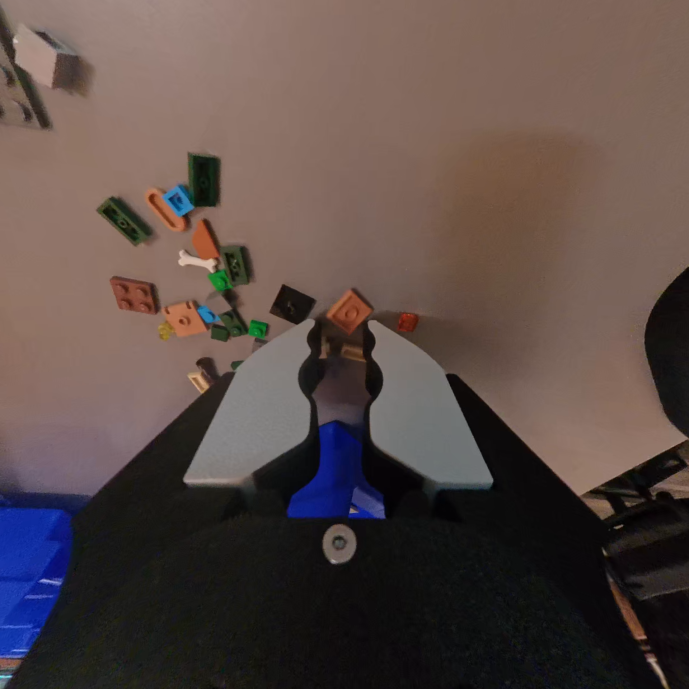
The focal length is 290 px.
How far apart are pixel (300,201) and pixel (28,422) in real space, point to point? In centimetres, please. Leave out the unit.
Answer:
24.7
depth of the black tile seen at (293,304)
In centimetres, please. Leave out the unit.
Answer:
13.4
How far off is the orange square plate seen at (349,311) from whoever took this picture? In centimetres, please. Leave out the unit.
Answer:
13.9
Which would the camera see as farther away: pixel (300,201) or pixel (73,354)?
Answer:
pixel (73,354)
